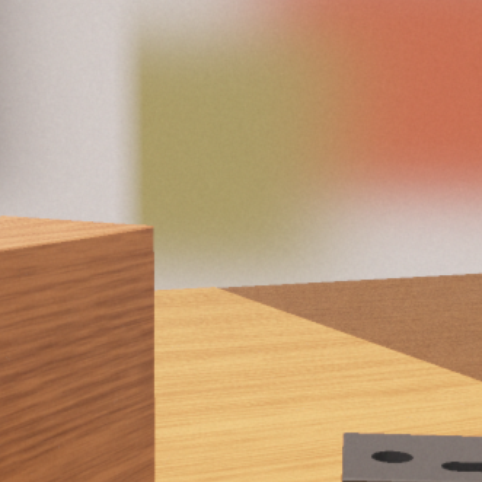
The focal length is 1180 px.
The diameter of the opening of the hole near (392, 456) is 0.01 m.
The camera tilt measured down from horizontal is 6 degrees.
